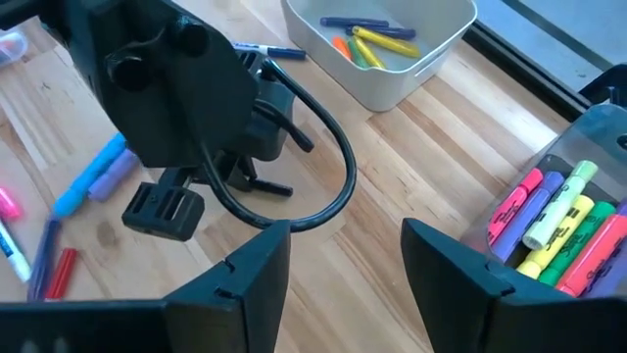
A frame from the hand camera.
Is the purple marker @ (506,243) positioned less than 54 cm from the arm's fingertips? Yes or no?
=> Yes.
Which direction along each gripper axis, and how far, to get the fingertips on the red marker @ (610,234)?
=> 25.4 cm right, 9.4 cm down and 15.4 cm forward.
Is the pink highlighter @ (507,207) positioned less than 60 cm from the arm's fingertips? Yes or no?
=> Yes.
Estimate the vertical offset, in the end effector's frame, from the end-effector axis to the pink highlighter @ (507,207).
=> 8.0 cm down.
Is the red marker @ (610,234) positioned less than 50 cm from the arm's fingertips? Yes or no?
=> Yes.
